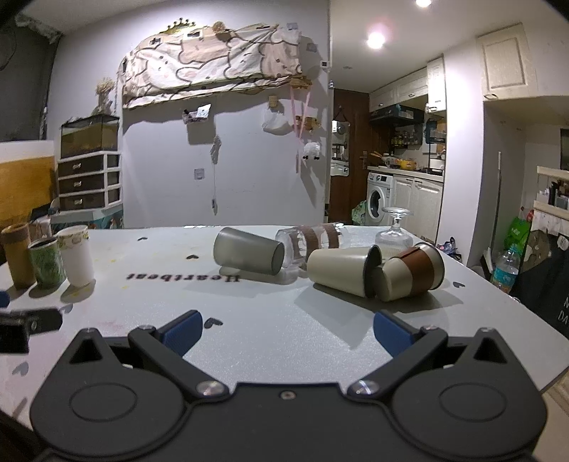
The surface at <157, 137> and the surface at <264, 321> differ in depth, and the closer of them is the surface at <264, 321>.
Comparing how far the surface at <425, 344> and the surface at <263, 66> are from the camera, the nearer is the surface at <425, 344>.
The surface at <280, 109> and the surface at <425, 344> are 1.279 m apart.
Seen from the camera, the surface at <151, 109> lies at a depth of 1.064 m.
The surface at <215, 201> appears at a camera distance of 1.267 m.
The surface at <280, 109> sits 1.147 m from the camera.
